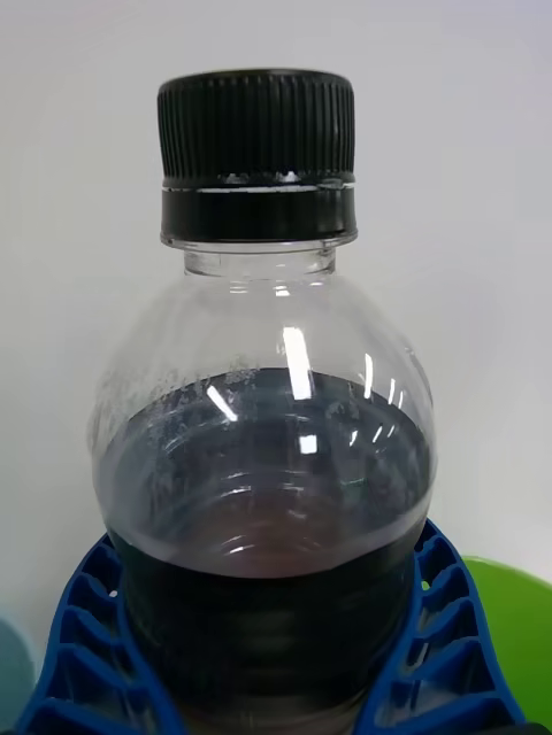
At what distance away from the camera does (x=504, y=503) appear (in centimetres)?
49.3

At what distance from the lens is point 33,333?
261 mm

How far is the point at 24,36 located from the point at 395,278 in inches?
10.66

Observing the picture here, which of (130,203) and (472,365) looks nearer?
(130,203)

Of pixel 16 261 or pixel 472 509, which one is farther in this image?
pixel 472 509

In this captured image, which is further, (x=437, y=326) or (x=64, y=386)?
(x=437, y=326)

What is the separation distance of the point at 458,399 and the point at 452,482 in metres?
0.09

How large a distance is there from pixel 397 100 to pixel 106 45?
18.9cm

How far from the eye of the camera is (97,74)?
243 mm

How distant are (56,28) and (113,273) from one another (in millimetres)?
127

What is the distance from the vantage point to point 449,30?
30.6 cm

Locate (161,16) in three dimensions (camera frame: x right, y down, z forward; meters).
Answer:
(-0.062, -0.194, 0.245)

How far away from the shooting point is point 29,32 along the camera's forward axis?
9.08 inches

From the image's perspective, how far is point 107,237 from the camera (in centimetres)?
26.2

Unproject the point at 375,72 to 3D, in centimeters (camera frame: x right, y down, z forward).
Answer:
(6.7, -19.8, 29.9)

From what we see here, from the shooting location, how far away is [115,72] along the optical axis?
24.5 cm

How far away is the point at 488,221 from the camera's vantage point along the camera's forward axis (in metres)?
0.37

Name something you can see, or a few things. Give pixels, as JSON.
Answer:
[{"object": "bottle", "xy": [270, 459]}]
